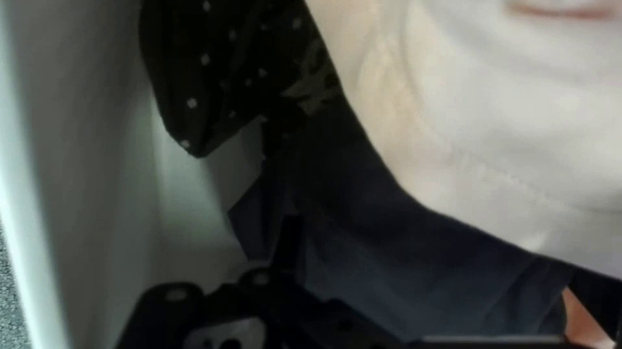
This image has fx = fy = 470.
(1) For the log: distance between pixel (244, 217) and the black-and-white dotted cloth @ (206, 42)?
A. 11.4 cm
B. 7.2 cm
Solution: B
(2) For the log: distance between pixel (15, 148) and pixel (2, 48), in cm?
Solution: 1.5 cm
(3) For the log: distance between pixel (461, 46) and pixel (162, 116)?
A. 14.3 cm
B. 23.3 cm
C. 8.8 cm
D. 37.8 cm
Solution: A
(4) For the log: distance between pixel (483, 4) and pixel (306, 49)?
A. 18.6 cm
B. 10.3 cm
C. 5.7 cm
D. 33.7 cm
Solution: B
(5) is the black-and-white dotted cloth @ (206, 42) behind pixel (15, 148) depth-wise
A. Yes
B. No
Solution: A
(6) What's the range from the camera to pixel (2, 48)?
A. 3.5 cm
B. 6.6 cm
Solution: B
